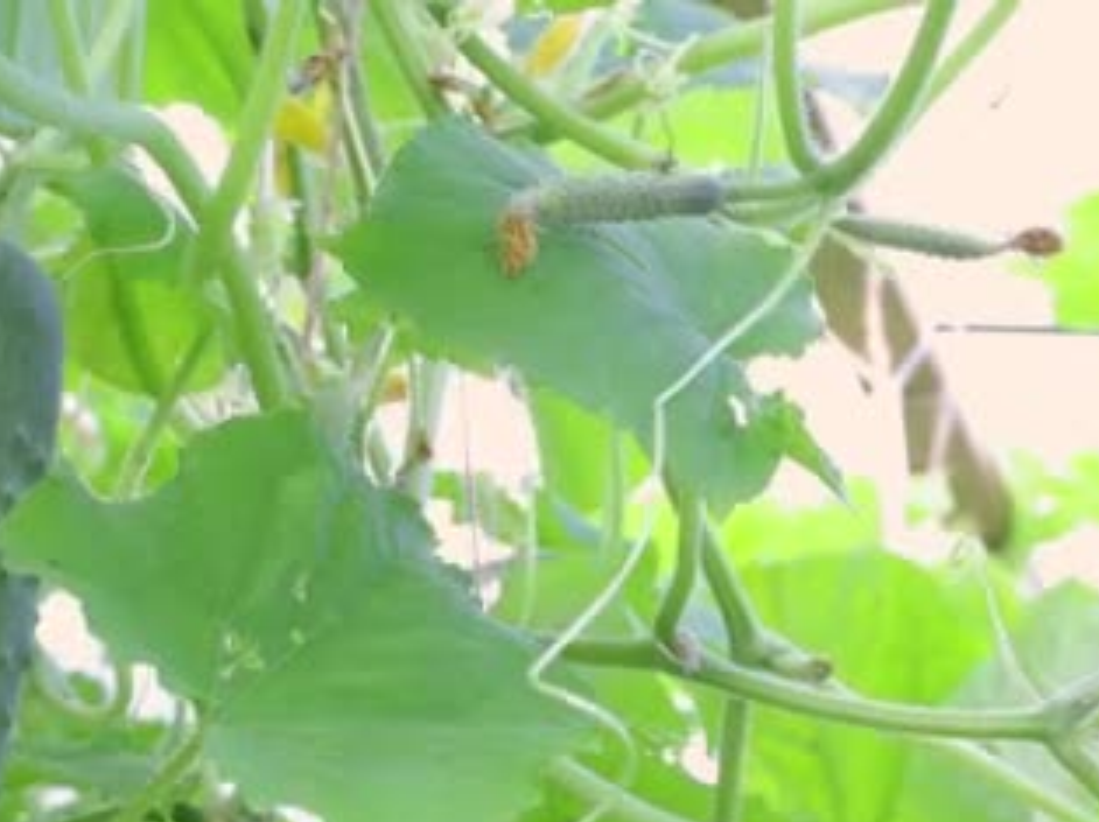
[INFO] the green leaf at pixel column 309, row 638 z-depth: 70.4 centimetres
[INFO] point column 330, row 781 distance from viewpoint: 67.1 centimetres
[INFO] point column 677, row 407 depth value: 71.9 centimetres
